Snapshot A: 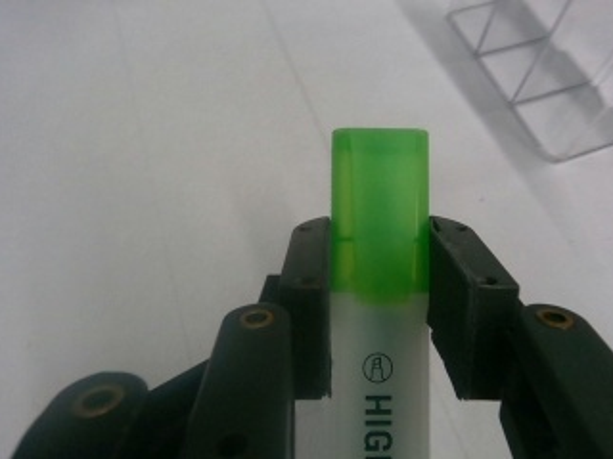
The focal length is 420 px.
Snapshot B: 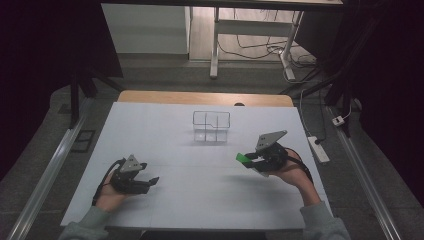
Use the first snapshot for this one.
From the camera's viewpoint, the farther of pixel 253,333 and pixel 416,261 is pixel 416,261.
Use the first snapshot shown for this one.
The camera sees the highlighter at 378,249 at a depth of 9.1 cm.
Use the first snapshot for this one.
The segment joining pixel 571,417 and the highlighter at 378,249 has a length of 4.9 cm.
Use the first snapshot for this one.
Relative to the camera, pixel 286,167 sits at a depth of 21.9 cm.
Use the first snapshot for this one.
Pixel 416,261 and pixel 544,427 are 4.1 cm apart.
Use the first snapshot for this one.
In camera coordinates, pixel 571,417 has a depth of 4.9 cm.
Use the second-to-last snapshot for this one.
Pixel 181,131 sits 23.1 cm from the camera.
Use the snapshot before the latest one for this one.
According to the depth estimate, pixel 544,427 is 5.8 cm from the camera.
